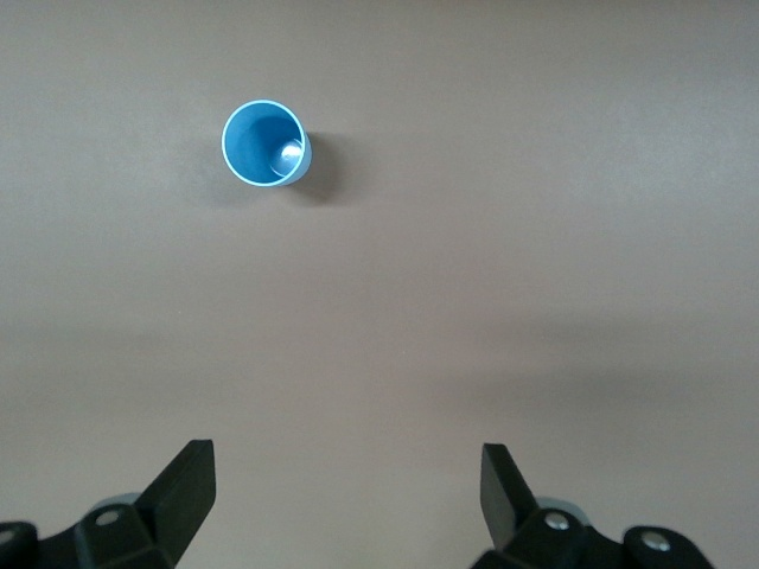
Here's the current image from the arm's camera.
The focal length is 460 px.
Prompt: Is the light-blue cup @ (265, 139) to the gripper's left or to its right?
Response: Left.

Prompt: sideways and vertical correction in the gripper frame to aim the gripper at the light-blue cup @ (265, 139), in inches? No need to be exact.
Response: 5 inches left; 7 inches up.

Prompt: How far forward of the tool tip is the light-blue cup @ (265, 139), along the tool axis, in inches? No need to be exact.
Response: 15 inches.

